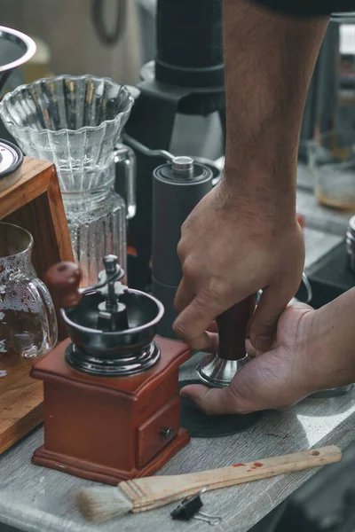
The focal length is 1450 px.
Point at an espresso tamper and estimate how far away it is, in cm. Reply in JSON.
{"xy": [228, 346], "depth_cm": 121.7}
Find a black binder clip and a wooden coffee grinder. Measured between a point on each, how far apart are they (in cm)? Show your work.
Black binder clip: at (193, 511), depth ≈ 106.4 cm
Wooden coffee grinder: at (109, 381), depth ≈ 108.1 cm
Difference across the image ≈ 11.2 cm
Depth difference = 108.1 − 106.4 = 1.7 cm
Straight-line distance = √(difference across the image² + depth difference²) = √(11.2² + 1.7²) = 11.3 cm
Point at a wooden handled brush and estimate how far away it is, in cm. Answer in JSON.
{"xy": [192, 484], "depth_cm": 108.5}
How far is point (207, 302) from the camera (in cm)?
115.7
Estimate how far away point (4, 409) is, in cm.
117.6
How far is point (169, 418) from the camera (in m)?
1.13
